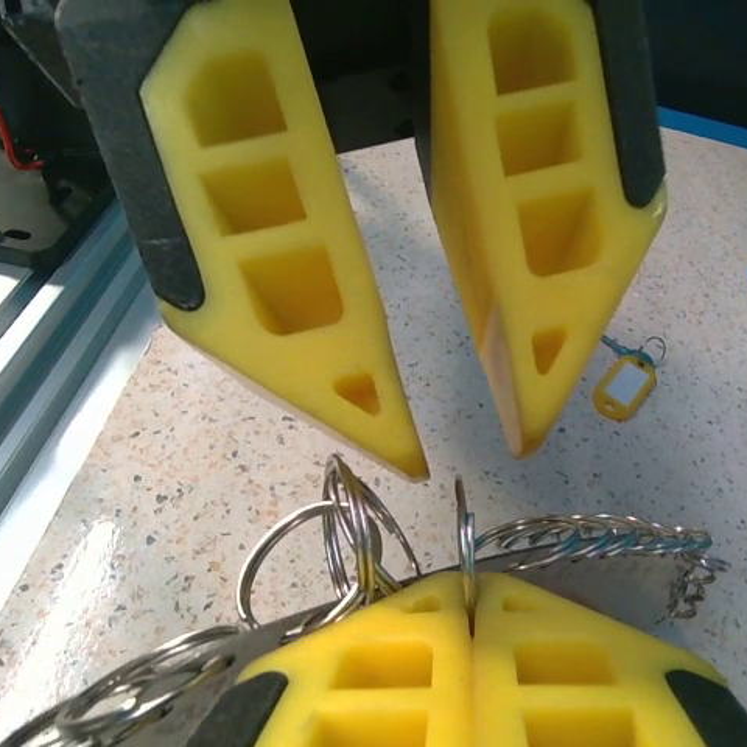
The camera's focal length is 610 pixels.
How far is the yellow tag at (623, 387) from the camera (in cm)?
31.8
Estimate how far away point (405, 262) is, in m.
0.34
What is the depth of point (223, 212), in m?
0.08
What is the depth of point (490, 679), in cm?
6.2
